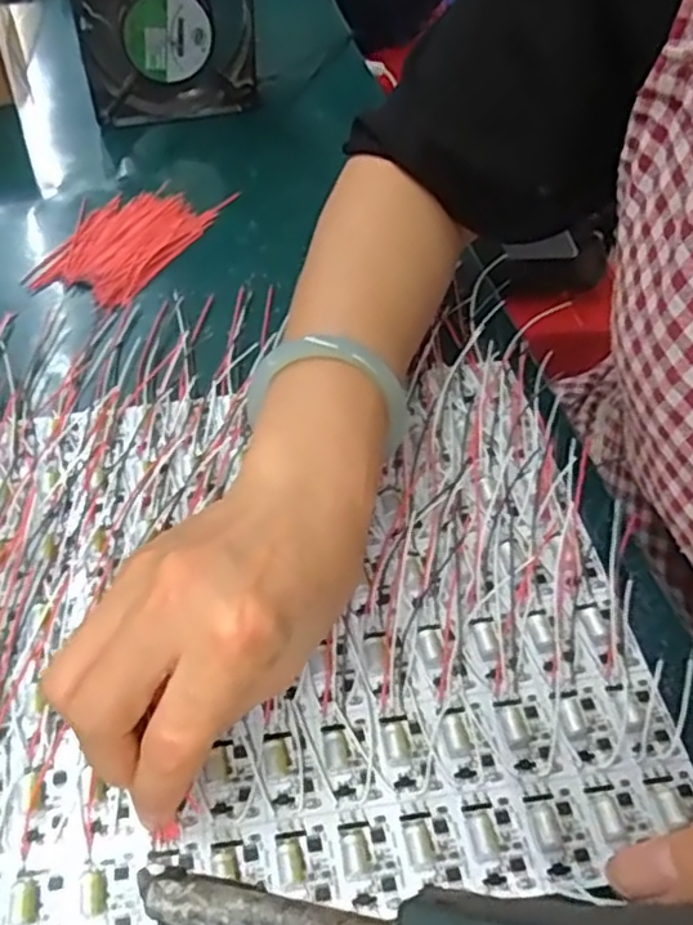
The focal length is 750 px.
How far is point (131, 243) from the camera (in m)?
0.469
